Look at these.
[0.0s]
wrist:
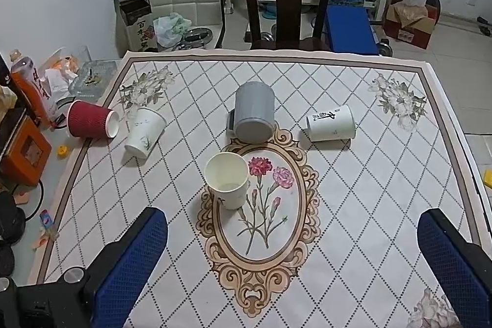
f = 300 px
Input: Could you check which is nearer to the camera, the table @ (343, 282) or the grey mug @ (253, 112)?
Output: the table
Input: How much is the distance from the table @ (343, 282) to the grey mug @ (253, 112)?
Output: 338 millimetres
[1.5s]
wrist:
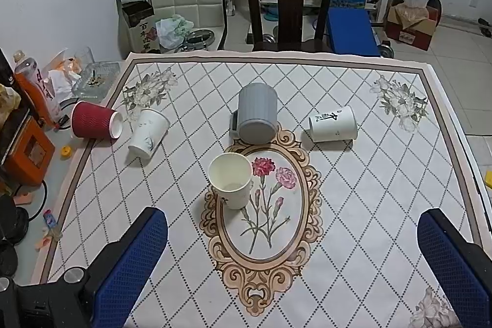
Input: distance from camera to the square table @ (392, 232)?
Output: 494 millimetres
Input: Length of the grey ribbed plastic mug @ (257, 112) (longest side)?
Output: 125 millimetres
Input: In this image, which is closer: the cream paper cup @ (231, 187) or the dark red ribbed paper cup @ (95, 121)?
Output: the cream paper cup
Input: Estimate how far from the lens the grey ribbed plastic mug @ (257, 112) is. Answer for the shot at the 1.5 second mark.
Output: 568 millimetres
